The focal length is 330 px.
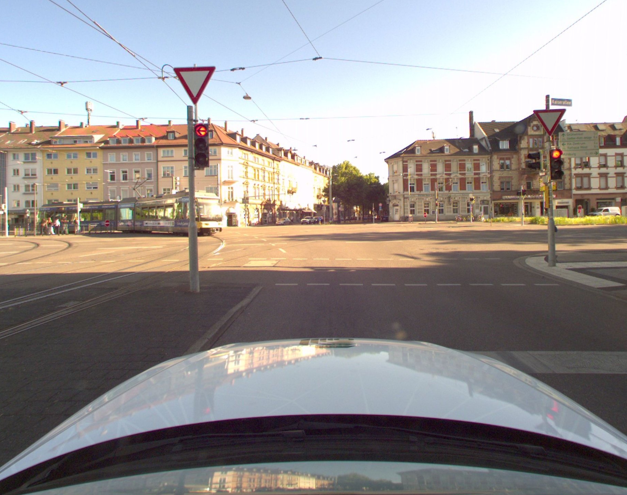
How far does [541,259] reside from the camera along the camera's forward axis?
9.98 metres

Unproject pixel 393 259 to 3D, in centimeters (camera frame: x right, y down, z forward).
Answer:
(254, 36, 1052)

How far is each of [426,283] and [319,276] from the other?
2.41 m

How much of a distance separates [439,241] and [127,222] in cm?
2962

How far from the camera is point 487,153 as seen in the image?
54536 mm

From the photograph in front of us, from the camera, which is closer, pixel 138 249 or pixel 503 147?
pixel 138 249

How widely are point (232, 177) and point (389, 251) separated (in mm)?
50716

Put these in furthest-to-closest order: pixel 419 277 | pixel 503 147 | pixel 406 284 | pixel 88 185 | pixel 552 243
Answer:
pixel 88 185, pixel 503 147, pixel 552 243, pixel 419 277, pixel 406 284

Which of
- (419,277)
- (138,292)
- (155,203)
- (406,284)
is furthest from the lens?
(155,203)

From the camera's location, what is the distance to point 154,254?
13220 millimetres

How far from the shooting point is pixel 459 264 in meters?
9.56

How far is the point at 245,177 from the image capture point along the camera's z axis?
61064mm

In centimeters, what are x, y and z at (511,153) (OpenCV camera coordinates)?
(3410, -1590, 5490)

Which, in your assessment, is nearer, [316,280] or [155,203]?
[316,280]

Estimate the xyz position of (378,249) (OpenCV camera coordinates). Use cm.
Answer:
(267, 3, 1346)

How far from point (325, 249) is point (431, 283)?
22.6 feet

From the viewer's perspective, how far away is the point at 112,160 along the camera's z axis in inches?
2300

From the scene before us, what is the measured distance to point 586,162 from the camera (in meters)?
54.6

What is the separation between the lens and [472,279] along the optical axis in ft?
24.6

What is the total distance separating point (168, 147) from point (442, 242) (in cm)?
5501

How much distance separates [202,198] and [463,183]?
47.0m

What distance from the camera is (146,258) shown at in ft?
38.3

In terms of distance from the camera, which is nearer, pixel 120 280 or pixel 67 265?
pixel 120 280
